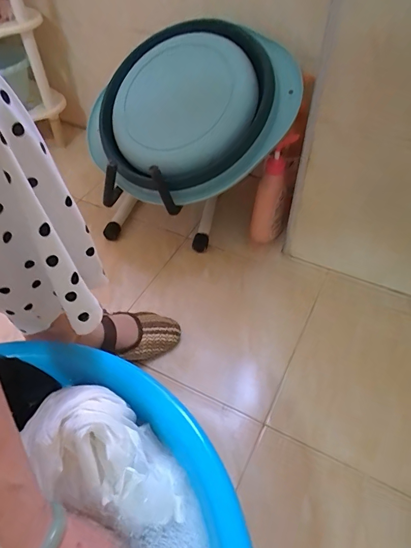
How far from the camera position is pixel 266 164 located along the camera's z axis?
733 millimetres

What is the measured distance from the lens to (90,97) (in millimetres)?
1062

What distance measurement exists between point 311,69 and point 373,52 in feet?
0.750

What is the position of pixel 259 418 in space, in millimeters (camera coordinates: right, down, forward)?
(80, 214, 562)

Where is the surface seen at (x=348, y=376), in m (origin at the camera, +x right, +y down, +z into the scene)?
(0.227, 0.163, 0.600)

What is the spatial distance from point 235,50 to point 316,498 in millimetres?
721

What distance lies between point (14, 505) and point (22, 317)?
0.701 ft

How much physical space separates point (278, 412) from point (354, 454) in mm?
115

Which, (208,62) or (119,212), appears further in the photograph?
(119,212)

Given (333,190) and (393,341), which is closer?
(393,341)

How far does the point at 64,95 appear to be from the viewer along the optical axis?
108.3 cm

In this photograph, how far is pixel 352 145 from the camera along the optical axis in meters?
0.667

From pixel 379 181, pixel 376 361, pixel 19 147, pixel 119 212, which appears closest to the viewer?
pixel 19 147

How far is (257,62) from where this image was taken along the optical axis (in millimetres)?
649

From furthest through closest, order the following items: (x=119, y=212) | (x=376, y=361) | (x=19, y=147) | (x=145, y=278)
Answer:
(x=119, y=212) > (x=145, y=278) > (x=376, y=361) > (x=19, y=147)

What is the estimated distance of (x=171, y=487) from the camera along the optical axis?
381 mm

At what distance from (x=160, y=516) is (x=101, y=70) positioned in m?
1.014

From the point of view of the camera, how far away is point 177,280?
750mm

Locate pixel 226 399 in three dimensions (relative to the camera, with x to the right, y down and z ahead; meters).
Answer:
(0.032, 0.194, 0.582)

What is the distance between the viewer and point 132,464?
366mm

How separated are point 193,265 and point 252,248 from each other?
5.39 inches

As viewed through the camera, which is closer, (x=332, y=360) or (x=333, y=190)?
(x=332, y=360)

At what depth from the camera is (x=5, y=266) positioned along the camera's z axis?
38.1 cm
